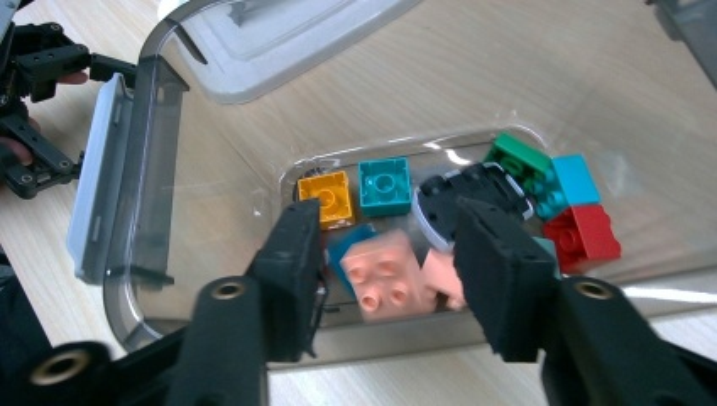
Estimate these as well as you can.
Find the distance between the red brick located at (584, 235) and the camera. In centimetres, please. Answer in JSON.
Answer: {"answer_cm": 20.0}
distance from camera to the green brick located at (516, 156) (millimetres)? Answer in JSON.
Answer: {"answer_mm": 210}
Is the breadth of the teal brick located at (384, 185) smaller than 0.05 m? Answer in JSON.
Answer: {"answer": true}
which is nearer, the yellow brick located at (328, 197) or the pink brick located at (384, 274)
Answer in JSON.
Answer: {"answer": "pink brick"}
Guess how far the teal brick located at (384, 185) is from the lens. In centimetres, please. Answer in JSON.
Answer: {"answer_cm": 24.1}
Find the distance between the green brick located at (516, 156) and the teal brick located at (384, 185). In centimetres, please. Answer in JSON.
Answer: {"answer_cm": 8.1}
